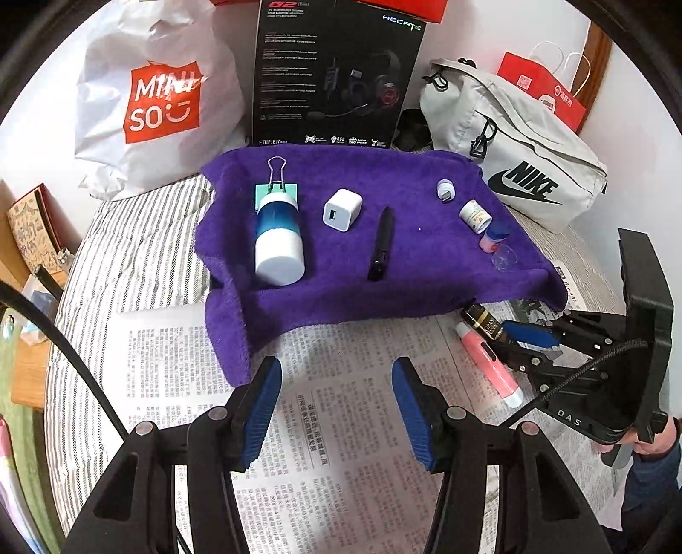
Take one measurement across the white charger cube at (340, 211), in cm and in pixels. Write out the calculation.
Actual span ≈ 4.0 cm
Opposite edges: (332, 228), (351, 190)
Apparent span = √((351 − 332)² + (228 − 190)²) = 42 px
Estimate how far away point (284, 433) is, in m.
0.143
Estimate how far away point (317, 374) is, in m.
0.169
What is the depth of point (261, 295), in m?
0.152
